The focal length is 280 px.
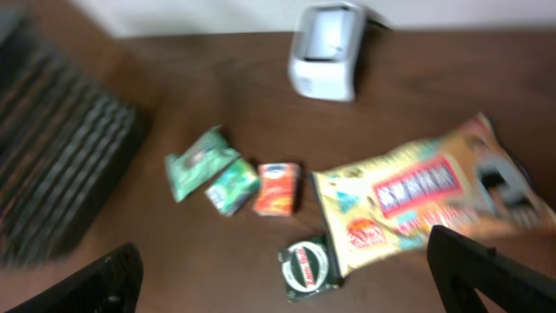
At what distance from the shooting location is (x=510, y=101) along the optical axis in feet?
1.101

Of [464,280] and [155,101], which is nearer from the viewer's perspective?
[464,280]

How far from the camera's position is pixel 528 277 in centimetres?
6.2

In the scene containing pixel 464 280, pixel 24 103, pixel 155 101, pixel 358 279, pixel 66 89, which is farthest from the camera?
pixel 155 101

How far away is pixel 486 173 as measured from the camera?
274mm

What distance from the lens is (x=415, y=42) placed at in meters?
0.425

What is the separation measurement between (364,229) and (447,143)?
0.129 meters

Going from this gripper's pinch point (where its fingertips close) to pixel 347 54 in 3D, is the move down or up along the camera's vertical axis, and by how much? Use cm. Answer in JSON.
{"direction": "up", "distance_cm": 17.2}

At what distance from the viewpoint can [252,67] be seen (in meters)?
0.557

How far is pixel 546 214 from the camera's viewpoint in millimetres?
251

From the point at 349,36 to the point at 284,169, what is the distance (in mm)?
201

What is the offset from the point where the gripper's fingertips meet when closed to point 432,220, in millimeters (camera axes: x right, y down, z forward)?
(156, 30, 184)

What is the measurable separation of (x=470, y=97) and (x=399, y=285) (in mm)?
249

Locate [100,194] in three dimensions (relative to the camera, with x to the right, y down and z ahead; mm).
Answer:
(-350, 78, 558)

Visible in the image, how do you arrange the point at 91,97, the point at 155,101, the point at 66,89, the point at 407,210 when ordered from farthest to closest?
1. the point at 155,101
2. the point at 91,97
3. the point at 66,89
4. the point at 407,210

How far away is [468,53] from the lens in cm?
38.3

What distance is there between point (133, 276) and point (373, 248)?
0.840 ft

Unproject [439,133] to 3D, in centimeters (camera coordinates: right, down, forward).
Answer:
(20.7, -2.8, 35.4)

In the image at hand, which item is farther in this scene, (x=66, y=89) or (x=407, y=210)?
(x=66, y=89)

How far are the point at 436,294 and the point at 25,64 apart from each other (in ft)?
1.957

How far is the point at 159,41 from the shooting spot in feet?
2.513

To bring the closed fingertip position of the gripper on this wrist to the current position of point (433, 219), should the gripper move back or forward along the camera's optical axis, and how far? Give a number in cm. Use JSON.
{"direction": "forward", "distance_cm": 18.3}

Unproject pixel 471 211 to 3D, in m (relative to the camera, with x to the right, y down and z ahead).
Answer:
(0.186, 0.053, 0.265)

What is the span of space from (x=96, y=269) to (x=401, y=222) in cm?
28.7

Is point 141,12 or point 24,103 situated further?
point 141,12

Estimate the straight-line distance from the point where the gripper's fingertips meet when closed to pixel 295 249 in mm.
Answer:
259

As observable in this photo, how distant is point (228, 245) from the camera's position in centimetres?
41.2
